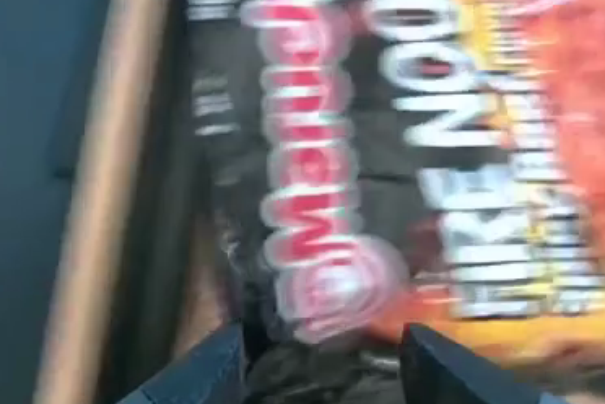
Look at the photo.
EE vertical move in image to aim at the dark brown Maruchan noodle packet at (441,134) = Up
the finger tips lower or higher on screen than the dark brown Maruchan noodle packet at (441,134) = Lower
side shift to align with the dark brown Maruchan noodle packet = Right 1.0 inches
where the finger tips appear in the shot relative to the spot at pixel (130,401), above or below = Above
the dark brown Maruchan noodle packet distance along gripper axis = 0.7 inches
